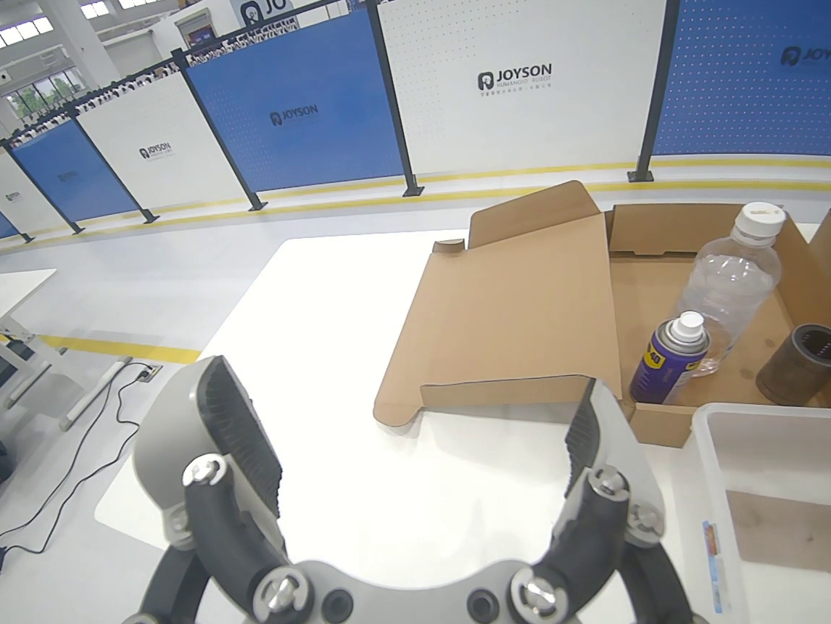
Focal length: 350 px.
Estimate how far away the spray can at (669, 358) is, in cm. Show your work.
Actual size: about 4.3 cm
Endpoints: (648, 345), (692, 372)
Size in the image = sqrt((692 - 648)^2 + (372 - 345)^2) = 52 px
Depth = focal length * actual size / size in the image = 350 * 4.3 / 52 = 28.9 cm
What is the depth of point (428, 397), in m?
0.38
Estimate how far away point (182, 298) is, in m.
2.29
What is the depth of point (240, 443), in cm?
10.2
